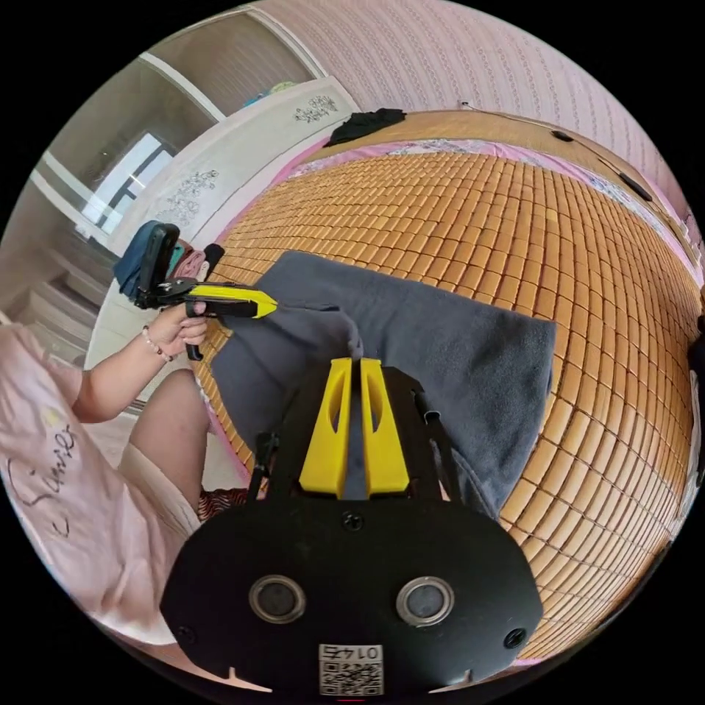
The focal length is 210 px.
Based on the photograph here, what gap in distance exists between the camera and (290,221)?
1.445 feet

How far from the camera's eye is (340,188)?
0.424m

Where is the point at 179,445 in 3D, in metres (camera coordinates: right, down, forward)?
(-0.348, 0.182, 0.299)

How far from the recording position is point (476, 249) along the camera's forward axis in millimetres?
209

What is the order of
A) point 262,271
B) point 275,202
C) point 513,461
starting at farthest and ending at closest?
point 275,202 > point 262,271 > point 513,461

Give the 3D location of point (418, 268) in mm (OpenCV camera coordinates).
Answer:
(80, -103, 234)

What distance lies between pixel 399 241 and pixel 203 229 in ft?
3.271

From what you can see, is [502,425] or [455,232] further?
[455,232]

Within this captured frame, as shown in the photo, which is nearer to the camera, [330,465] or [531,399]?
[330,465]

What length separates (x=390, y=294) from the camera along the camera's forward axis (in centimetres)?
22.4

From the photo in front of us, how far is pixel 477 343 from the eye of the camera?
161 millimetres

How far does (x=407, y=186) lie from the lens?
1.045ft

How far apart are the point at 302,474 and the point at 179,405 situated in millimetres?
468

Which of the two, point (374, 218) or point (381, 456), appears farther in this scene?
point (374, 218)

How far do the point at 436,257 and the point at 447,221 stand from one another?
7.7 centimetres

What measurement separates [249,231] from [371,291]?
1.956 feet

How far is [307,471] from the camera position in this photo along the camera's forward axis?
0.060 m

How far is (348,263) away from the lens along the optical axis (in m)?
0.287

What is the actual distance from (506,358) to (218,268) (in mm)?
745

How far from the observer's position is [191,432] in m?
0.340

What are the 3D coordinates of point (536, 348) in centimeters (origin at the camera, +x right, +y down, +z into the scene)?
(14.6, -0.5, 12.5)

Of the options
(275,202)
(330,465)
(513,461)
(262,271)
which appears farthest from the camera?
(275,202)

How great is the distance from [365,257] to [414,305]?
0.398 ft
